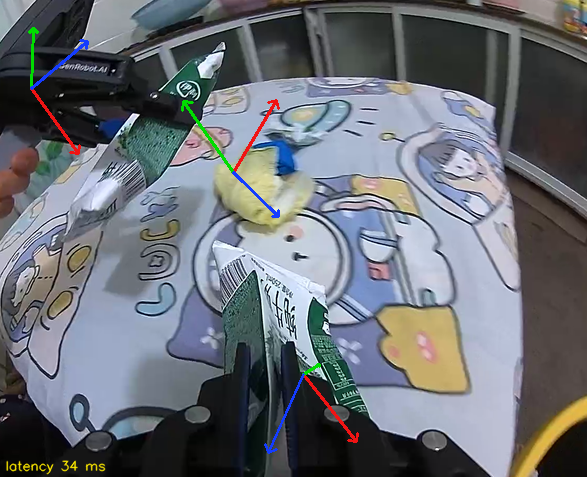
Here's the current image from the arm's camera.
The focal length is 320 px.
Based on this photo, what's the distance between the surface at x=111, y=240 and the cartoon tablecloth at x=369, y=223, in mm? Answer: 321 millimetres
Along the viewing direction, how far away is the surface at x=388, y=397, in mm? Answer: 192 millimetres
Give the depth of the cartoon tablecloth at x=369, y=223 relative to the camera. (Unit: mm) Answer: 328 millimetres
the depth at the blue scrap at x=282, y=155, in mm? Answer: 364 millimetres
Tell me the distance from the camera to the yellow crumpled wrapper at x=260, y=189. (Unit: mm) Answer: 339 millimetres
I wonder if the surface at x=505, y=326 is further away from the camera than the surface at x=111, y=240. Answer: No
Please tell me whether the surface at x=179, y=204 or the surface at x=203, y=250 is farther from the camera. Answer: The surface at x=179, y=204
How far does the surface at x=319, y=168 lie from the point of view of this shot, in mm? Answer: 419 millimetres
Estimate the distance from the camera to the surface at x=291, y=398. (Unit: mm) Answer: 87 millimetres
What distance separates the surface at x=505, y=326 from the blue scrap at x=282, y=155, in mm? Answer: 291 millimetres
